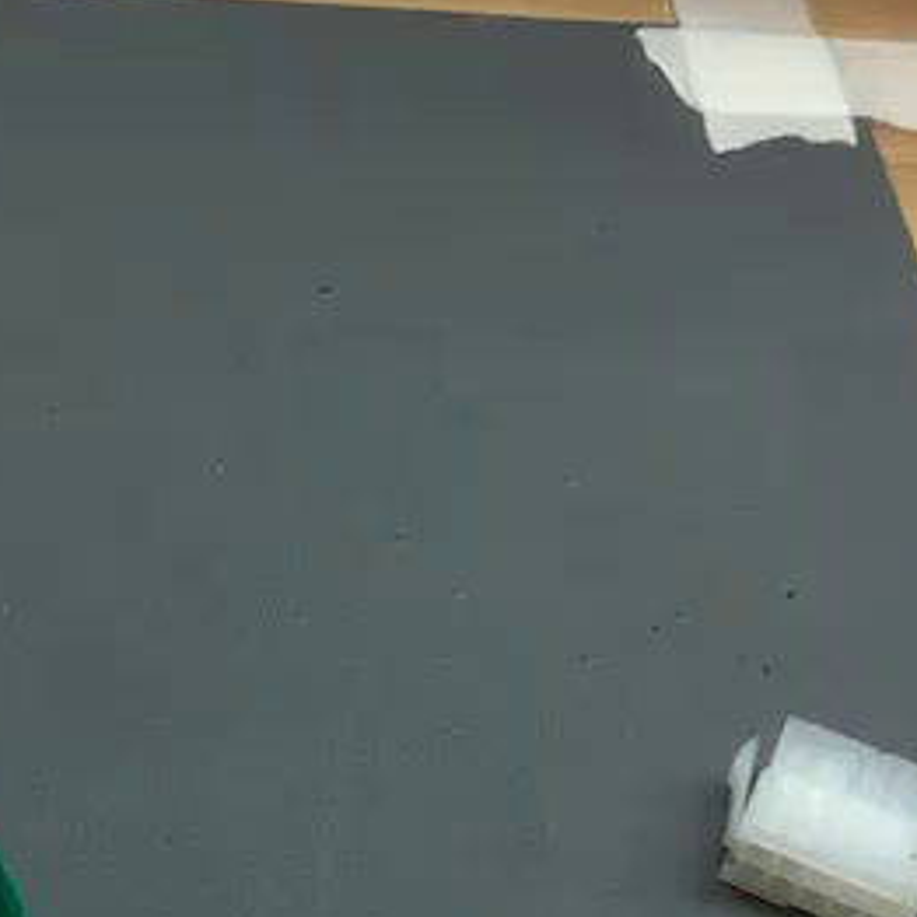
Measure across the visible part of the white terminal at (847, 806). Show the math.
True size ~ 2.5 cm
Endpoints: (805, 912), (871, 750)
Apparent size = sqrt((871 - 805)**2 + (912 - 750)**2) = 175 px
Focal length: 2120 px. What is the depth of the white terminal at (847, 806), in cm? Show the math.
Distance from the camera = focal length * true size / apparent size = 2120 * 2.5 / 175 = 30.3 cm
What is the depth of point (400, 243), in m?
0.397
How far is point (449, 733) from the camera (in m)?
0.313
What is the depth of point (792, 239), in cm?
40.7
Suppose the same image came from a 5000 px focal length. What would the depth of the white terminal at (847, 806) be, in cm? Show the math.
Distance from the camera = focal length * true size / apparent size = 5000 * 2.5 / 175 = 71.4 cm
